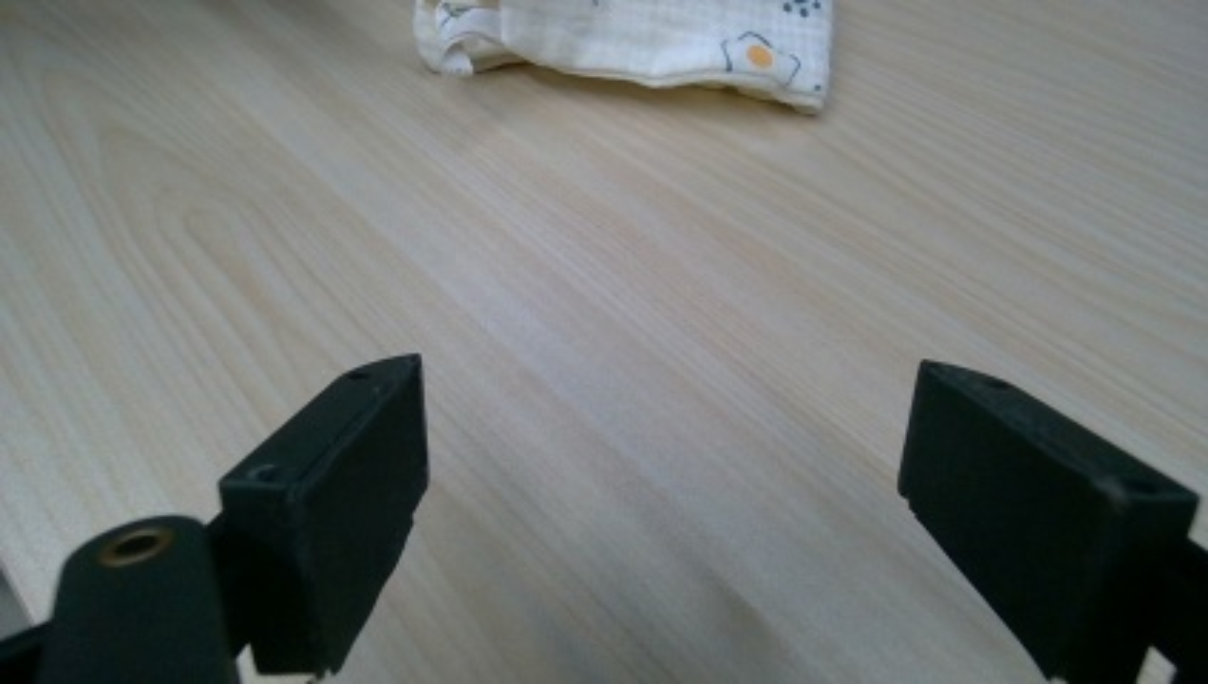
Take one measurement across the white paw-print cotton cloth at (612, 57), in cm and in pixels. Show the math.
Physical size ≈ 14.9 cm
Endpoints: (425, 57), (827, 57)
Size in pixels = 827 − 425 = 402 px
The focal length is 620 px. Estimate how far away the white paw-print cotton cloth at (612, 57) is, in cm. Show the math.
Depth = focal length × physical size / size in pixels = 620 × 14.9 / 402 = 23.0 cm
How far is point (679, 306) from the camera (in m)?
0.174
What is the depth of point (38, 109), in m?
0.200
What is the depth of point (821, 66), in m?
0.231
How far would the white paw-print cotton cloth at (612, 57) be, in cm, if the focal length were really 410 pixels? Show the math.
Depth = focal length × physical size / size in pixels = 410 × 14.9 / 402 = 15.2 cm
